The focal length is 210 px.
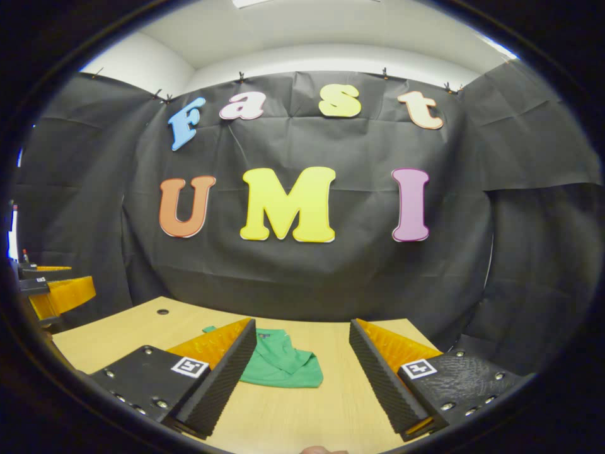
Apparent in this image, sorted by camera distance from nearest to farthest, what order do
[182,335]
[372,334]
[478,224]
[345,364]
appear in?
[372,334], [345,364], [182,335], [478,224]

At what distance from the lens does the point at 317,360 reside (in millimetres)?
430

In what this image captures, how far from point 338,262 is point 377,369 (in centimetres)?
62.6

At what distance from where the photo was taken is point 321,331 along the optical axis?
605mm

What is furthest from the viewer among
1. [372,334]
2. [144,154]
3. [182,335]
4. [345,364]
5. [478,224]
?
[144,154]

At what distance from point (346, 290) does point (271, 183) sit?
1.746 feet

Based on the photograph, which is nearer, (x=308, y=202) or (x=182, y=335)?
(x=182, y=335)

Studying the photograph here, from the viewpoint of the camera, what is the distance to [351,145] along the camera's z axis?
0.749 m

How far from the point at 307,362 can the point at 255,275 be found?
1.317ft

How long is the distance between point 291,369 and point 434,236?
703 mm

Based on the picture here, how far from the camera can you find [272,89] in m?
0.810

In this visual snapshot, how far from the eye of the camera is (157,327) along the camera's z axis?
0.463 m

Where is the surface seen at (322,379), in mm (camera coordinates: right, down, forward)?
(47, 406, 344)

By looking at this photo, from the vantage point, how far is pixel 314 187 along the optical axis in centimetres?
72.9

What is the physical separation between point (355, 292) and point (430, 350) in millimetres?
661

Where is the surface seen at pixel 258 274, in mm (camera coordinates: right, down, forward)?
(-164, 198, 716)

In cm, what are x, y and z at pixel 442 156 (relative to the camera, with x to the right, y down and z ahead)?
(59.9, -34.8, 66.8)

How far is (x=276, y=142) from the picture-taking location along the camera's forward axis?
0.771 m

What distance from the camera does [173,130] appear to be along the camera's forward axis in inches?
30.27

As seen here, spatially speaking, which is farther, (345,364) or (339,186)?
(339,186)

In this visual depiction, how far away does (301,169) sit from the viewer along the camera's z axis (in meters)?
0.745

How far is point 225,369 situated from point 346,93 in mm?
1122

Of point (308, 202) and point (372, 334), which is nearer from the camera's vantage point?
point (372, 334)
